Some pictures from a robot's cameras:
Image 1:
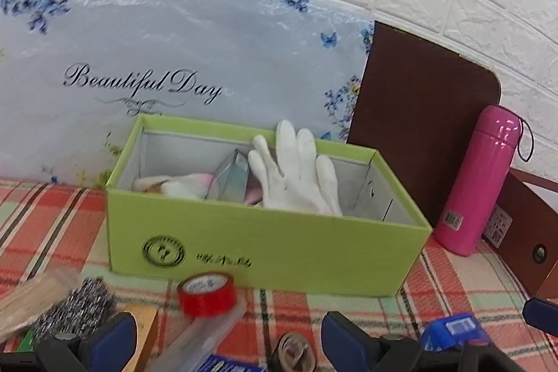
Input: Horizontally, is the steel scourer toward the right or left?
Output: left
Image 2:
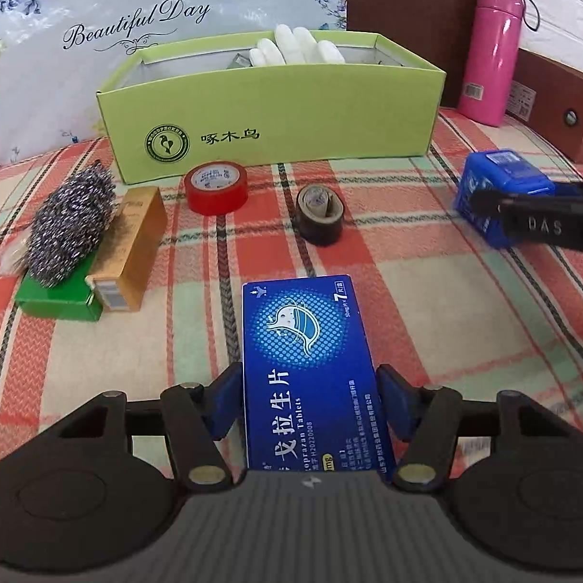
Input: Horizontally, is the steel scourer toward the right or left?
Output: left
